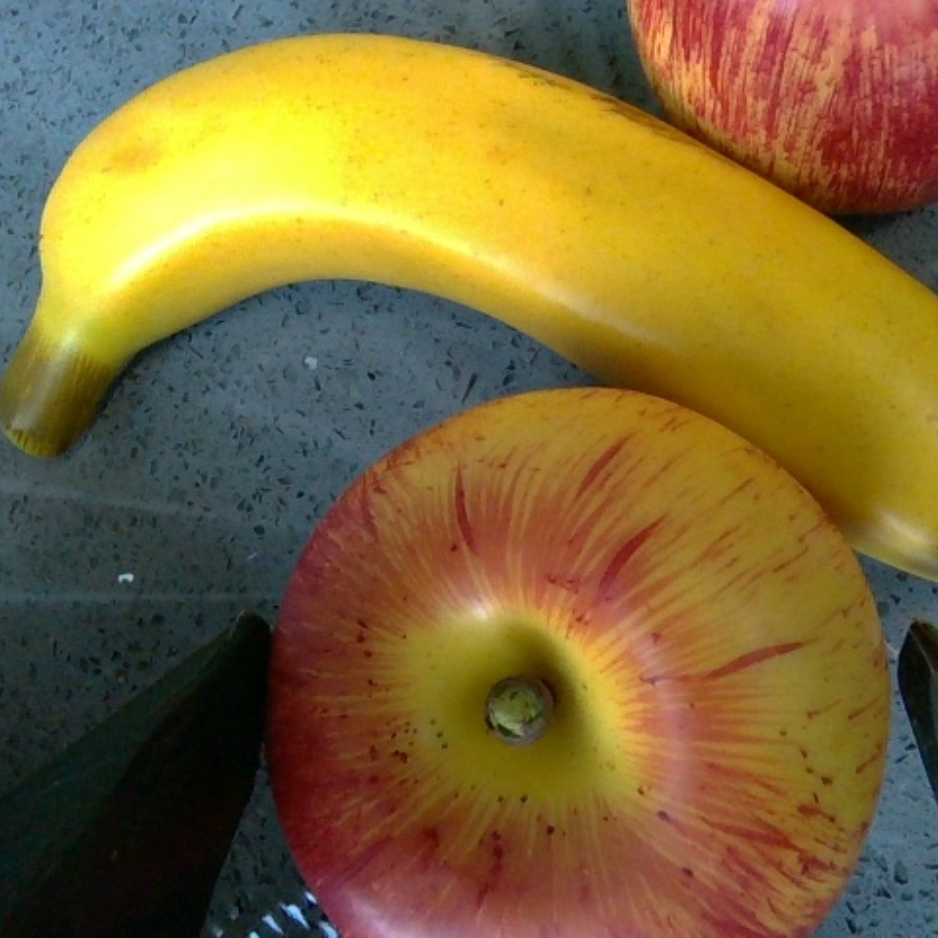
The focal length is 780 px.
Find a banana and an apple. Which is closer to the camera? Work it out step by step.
Banana: pixel (479, 180), depth ~ 11.3 cm
Apple: pixel (579, 682), depth ~ 7.5 cm
Compare the depths: 7.5 < 11.3
Closer to the camera: apple
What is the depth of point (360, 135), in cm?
11.8
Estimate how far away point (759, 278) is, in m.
0.104
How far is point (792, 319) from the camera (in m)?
0.103
